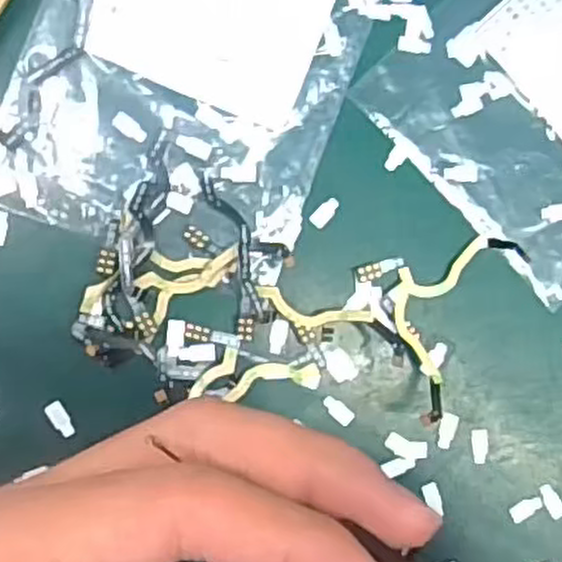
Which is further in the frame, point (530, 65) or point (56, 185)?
point (530, 65)

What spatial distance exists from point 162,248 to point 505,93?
126 mm

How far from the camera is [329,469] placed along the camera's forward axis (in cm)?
16.6

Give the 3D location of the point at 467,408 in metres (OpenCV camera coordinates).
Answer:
(0.061, 0.041, 0.261)

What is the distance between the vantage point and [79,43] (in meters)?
0.239

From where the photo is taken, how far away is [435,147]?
260 millimetres

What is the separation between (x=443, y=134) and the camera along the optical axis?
0.260 m

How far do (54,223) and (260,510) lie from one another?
128 millimetres

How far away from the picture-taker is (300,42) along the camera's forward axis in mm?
250

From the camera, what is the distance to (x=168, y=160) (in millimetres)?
245

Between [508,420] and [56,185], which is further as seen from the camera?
[508,420]

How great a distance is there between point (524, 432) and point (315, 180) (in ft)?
0.353

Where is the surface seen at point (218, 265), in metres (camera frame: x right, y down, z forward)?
(-0.020, -0.005, 0.244)

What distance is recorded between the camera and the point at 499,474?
26.2 cm

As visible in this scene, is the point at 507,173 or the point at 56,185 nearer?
the point at 56,185

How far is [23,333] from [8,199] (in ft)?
0.135

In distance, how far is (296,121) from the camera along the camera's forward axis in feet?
0.827

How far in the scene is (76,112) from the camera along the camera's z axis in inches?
9.43

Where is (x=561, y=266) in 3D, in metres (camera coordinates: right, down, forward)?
(0.093, -0.005, 0.265)

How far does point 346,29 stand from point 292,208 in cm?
6.2

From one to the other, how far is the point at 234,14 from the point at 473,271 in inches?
4.50
